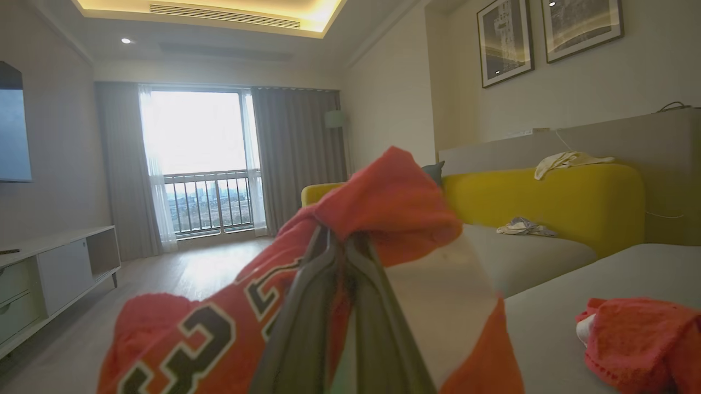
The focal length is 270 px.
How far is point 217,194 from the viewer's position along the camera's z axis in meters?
3.332

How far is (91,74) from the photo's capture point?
256.1cm

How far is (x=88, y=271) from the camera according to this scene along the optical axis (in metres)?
1.563

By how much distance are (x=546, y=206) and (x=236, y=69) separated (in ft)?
11.070

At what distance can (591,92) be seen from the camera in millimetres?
1509

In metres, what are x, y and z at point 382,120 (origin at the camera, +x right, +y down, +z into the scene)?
(0.383, -0.777, 3.045)

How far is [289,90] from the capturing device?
355.5 cm

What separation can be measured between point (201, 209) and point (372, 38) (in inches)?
110.83

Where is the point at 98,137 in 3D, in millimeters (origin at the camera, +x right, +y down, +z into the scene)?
(-2507, -527, 2615)

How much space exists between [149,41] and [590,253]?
3.750m

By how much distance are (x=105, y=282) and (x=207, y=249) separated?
1011 millimetres

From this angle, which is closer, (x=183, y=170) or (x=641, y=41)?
(x=641, y=41)

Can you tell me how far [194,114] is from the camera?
3184mm

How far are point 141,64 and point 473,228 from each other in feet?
11.664

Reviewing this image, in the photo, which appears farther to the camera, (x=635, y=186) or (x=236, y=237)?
(x=236, y=237)

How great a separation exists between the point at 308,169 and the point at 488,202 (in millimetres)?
2582

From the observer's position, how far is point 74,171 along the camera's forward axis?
84.13 inches

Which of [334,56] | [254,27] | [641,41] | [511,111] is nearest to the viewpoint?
[641,41]

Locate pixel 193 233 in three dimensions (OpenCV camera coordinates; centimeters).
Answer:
(-184.9, 52.7, 319.3)

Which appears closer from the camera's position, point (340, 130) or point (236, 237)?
point (236, 237)

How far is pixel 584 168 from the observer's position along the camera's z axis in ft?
3.816

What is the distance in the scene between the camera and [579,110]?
157.3 centimetres

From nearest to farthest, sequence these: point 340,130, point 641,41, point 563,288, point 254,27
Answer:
point 563,288 → point 641,41 → point 254,27 → point 340,130
